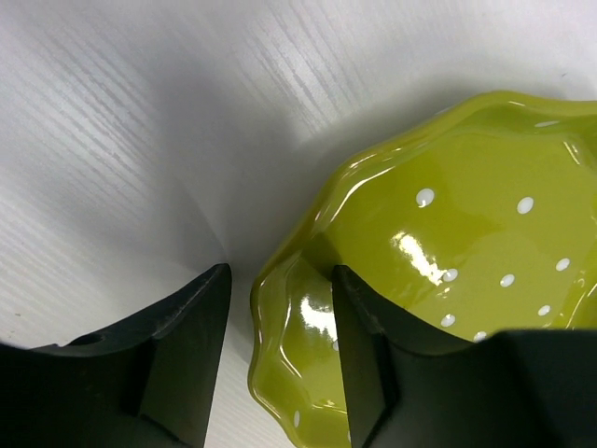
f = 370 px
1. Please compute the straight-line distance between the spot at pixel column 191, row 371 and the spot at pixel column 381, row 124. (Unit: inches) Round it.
It's about 4 in.
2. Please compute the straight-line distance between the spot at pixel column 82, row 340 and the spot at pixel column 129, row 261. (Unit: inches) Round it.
It's about 3 in.
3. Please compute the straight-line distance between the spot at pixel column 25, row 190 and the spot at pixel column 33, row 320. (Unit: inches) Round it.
It's about 2 in.
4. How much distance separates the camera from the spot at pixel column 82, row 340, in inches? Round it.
Approximately 3 in.
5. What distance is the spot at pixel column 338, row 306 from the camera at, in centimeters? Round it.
About 13 cm from the camera.
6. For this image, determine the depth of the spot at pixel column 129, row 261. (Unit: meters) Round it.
Looks like 0.14 m.
